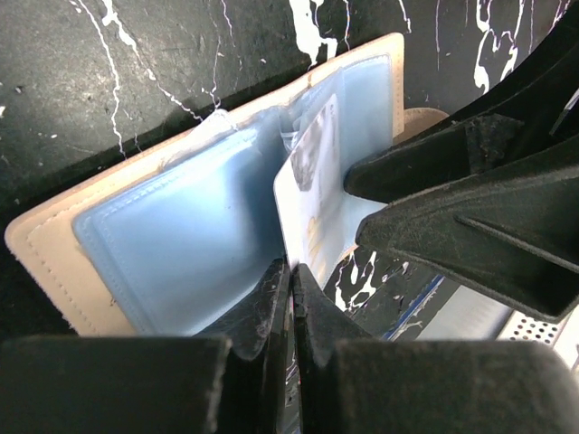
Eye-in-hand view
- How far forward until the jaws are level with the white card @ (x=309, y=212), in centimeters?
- 1.7 cm
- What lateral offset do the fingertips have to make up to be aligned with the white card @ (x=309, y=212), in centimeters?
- 0.8 cm right
